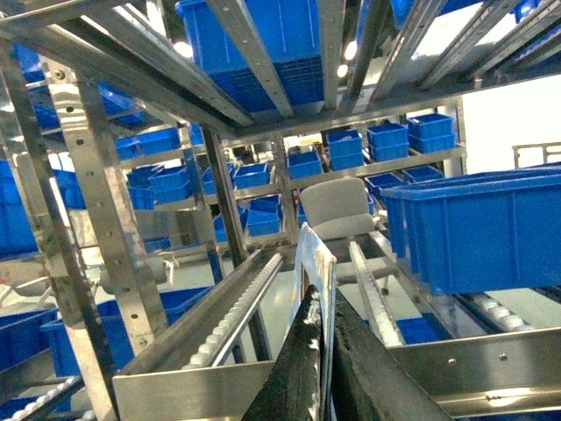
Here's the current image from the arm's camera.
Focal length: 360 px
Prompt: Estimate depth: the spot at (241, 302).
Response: The distance between the lens and the spot at (241, 302) is 84.5 centimetres.

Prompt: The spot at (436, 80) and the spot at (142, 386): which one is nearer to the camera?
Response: Between the spot at (142, 386) and the spot at (436, 80), the nearer to the camera turns out to be the spot at (142, 386).

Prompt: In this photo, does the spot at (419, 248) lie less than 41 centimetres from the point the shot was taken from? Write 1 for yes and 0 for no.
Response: 0

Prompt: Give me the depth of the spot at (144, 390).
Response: Measured from the camera, the spot at (144, 390) is 48.9 centimetres away.

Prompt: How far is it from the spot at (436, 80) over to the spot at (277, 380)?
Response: The spot at (436, 80) and the spot at (277, 380) are 114.7 centimetres apart.

